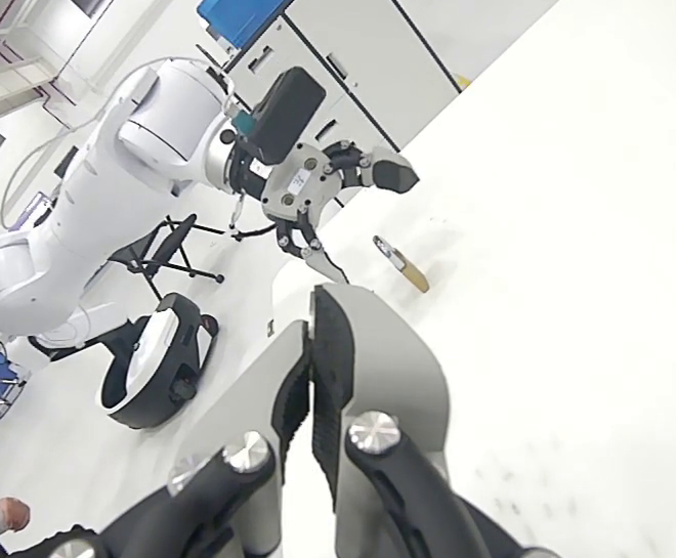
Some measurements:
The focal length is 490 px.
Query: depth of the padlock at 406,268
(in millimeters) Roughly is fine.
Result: 451
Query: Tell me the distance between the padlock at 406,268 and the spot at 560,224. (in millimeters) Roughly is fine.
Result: 126
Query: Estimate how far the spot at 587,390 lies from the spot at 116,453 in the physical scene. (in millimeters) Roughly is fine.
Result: 2717
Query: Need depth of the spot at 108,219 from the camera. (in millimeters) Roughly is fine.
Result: 500
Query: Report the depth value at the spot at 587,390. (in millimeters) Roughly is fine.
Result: 283
